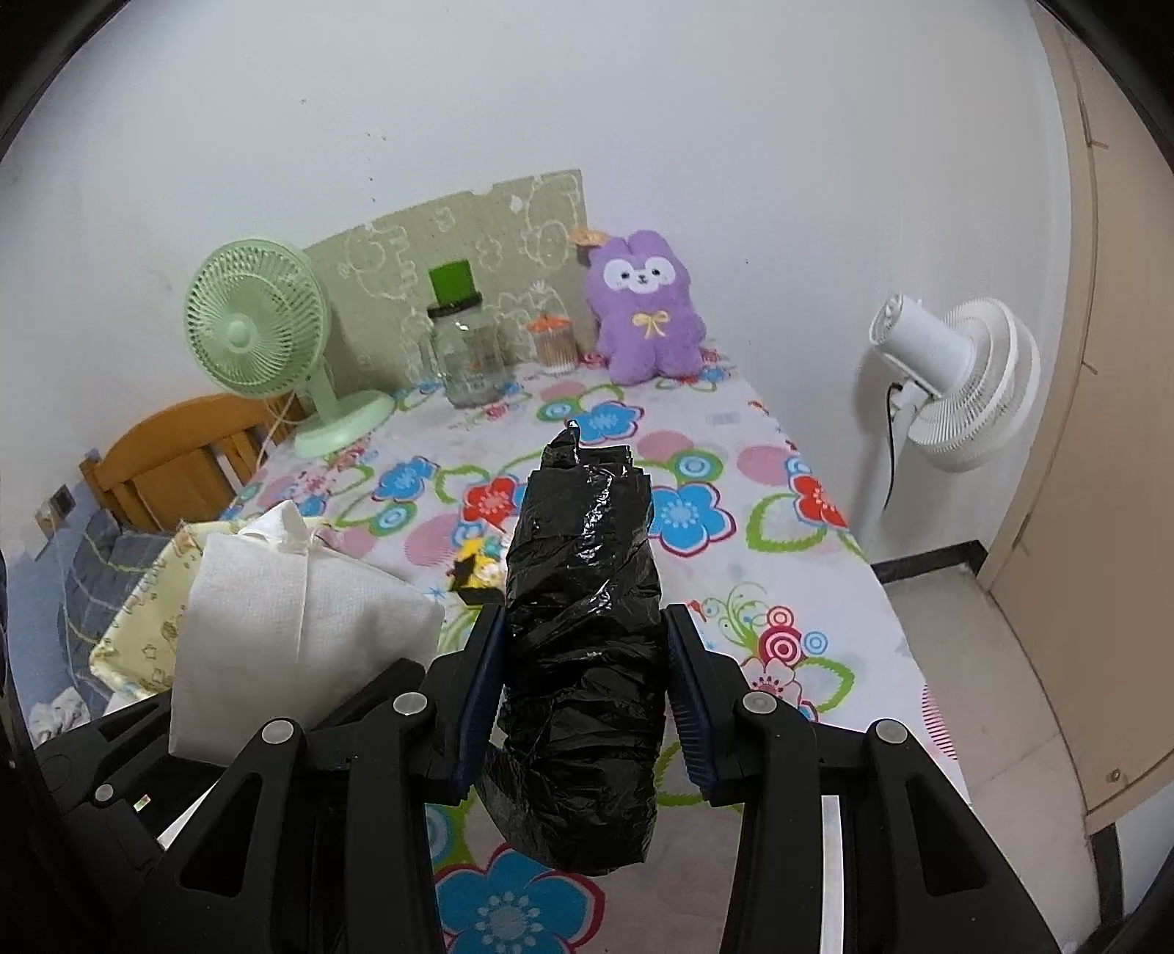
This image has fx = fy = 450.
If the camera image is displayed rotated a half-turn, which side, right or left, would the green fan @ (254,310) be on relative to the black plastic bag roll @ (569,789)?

right

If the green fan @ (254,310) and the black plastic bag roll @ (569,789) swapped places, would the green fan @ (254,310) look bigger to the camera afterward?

yes

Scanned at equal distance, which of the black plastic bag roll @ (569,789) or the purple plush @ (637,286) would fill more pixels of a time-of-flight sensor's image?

the purple plush

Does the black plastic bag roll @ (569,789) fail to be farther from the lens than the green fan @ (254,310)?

yes

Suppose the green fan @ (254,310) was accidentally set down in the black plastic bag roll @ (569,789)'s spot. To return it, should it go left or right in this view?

left

